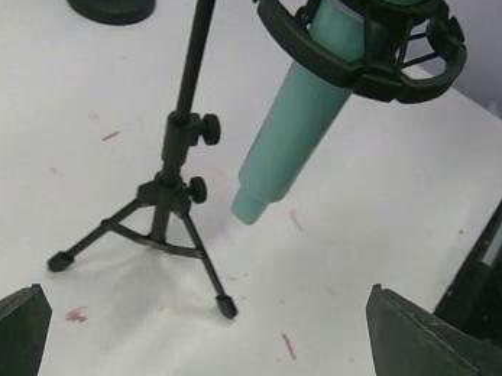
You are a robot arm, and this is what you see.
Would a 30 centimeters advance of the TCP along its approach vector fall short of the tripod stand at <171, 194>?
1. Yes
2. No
2
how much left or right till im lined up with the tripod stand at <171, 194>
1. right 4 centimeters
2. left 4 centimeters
2
